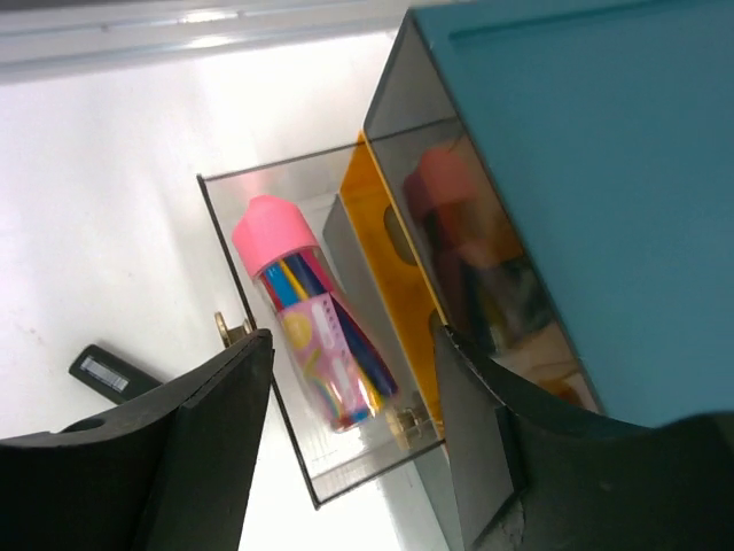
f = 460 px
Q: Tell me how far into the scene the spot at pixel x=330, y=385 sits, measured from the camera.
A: 8.8 inches
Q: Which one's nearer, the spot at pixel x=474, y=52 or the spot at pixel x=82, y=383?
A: the spot at pixel x=474, y=52
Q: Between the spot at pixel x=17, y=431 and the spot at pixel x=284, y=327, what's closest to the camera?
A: the spot at pixel x=284, y=327
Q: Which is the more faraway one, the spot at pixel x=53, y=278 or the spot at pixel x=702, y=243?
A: the spot at pixel x=53, y=278
